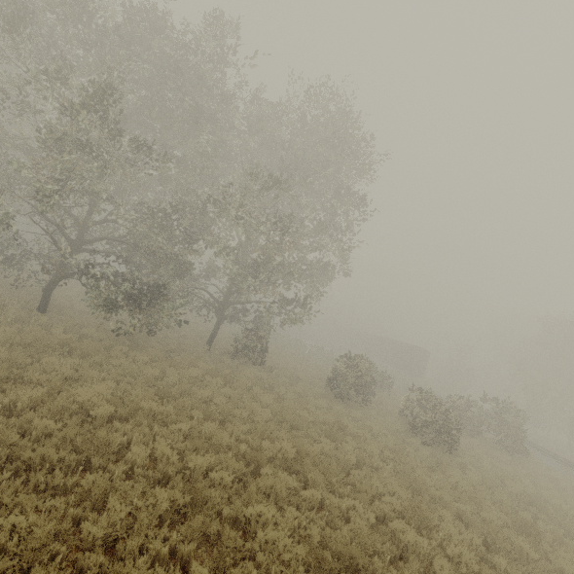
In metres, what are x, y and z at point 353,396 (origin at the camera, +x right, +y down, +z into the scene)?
(4.39, 7.25, 20.81)

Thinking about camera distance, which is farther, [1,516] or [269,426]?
[269,426]

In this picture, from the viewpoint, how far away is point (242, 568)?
5.05 meters

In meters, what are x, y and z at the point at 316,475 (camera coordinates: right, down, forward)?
(0.77, 4.97, 8.30)

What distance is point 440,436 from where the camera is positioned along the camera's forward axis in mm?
16275

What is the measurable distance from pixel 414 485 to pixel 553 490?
9.77 m

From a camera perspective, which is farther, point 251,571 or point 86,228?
point 86,228

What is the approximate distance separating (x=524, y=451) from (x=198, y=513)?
879 inches

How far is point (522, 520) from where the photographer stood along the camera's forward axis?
9989 millimetres

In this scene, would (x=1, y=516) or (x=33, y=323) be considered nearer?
(x=1, y=516)

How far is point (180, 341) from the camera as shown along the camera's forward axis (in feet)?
62.8

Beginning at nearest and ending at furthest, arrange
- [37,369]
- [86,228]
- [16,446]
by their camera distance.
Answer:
[16,446], [37,369], [86,228]

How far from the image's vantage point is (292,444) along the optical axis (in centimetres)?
980

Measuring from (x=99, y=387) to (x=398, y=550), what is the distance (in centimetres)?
860

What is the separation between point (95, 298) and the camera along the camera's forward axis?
44.2ft

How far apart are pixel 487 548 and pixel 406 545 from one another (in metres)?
3.53

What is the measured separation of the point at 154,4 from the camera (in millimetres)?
13369

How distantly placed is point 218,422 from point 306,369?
49.6 ft

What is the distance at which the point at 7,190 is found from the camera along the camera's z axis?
13.9m

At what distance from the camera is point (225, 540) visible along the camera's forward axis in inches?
204

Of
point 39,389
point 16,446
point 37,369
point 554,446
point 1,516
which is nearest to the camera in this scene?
point 1,516

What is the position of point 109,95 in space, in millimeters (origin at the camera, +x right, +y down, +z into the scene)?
(-5764, -6197, 9929)
